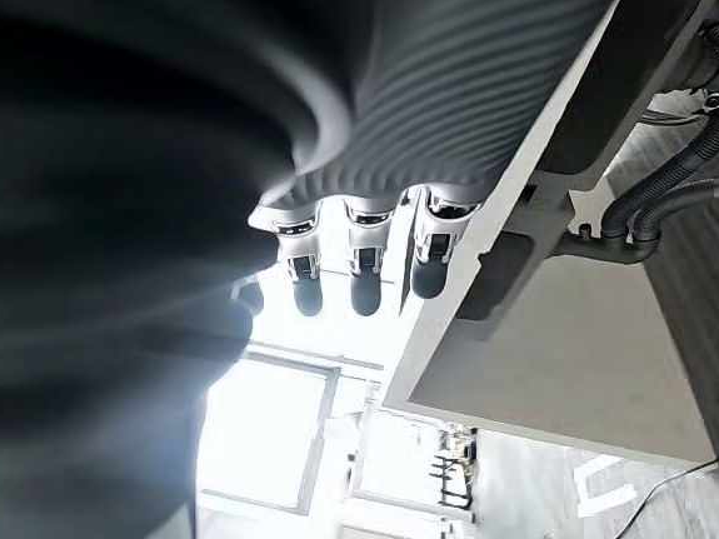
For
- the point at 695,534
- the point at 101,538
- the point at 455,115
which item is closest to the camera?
the point at 101,538

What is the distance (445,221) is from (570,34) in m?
0.078

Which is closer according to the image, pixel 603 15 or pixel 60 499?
pixel 60 499

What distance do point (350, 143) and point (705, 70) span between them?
663 millimetres

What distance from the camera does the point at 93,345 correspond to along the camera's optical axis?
0.174 ft

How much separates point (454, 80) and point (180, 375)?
0.237 feet

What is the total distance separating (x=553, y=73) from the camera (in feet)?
0.274

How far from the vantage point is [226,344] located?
0.068m

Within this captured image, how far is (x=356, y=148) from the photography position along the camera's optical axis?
3.51 inches

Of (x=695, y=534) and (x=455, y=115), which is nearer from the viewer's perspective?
(x=455, y=115)

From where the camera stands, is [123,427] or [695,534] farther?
[695,534]

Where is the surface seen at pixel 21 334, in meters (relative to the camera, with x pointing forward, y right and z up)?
(0.047, -0.044, -0.008)

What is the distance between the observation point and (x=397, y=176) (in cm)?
10.3

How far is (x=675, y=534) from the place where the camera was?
0.791m

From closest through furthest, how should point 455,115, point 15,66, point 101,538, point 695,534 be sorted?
1. point 15,66
2. point 101,538
3. point 455,115
4. point 695,534

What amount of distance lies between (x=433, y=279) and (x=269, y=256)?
0.375 feet

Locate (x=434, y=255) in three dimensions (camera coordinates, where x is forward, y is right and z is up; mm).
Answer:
(171, 31, 5)

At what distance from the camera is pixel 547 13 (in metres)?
0.070

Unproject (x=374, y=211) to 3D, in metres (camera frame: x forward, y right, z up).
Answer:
(0.130, 0.005, 0.018)

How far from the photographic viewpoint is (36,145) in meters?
0.042

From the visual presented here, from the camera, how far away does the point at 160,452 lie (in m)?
0.065
